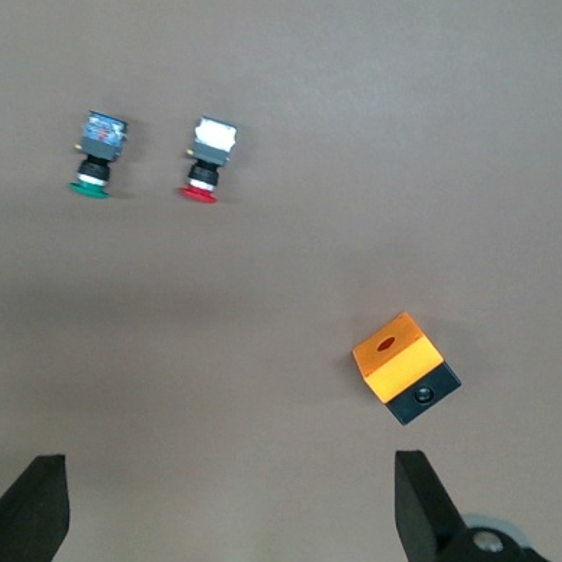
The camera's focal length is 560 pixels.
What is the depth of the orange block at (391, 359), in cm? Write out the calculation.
Actual size: about 7.1 cm
Edge pixels: (365, 380), (424, 335)
Size in pixels = sqrt((424 - 365)^2 + (380 - 335)^2) = 74 px
Depth = focal length * actual size / size in pixels = 560 * 7.1 / 74 = 53.7 cm
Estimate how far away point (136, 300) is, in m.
0.588
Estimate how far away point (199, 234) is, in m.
0.573
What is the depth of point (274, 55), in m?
0.535
